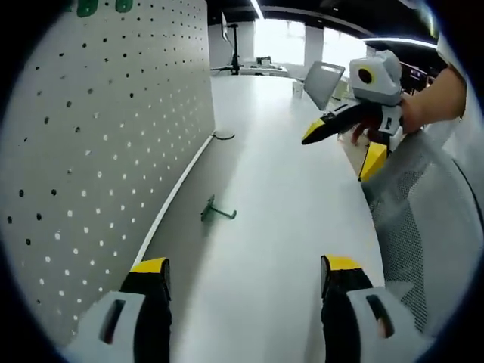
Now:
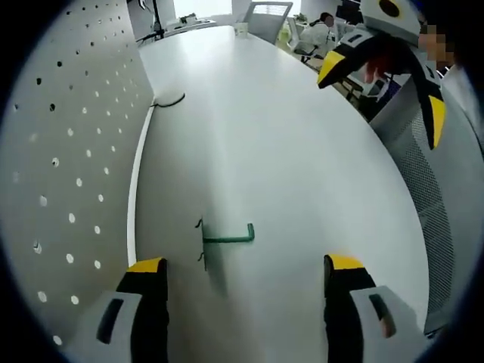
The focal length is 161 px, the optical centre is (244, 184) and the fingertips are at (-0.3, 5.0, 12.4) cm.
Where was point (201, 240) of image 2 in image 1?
[207, 208]
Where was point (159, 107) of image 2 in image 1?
[216, 138]
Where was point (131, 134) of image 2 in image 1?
[187, 149]
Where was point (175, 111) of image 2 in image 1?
[224, 145]
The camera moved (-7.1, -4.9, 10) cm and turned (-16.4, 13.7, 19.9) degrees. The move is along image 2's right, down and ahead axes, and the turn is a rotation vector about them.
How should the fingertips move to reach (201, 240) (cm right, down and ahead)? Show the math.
Same point in image 1: (207, 208)
Lens distortion: small
Corrected for the turn = (207, 208) rotated by (16.4, -13.7, -19.9) degrees = (168, 181)
Parallax in y = 181 - 240 = -59 px
Pixels from centre = 181 - 184 = -3 px
Depth = (focal length * move down - pixels from centre * move ahead) / parallax = (161 * (-4.9) - (-3) * 10) / (-59) = (-788.9 - (-30)) / (-59) = -758.9 / (-59) = 12.9 cm
Right of the camera ≈ -3.7 cm
Down from the camera ≈ 4.8 cm
From the fingertips = (right, down, depth) - fingertips = (-3.7, 4.8, 12.9) - (-0.3, 5.0, 12.4) = (-3.4, -0.2, 0.5) cm
Between the fingers? maybe
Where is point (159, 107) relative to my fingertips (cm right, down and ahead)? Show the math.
Same point in image 1: (216, 138)
Lens distortion: too large to triangulate
Estimated depth ≈ 21.8 cm
Right of the camera ≈ -14.0 cm
Down from the camera ≈ -12.9 cm
From the fingertips = (right, down, depth) - fingertips = (-14.0, -12.9, 21.8) - (-0.3, 5.0, 12.4) = (-13.7, -17.9, 9.4) cm
Between the fingers? no
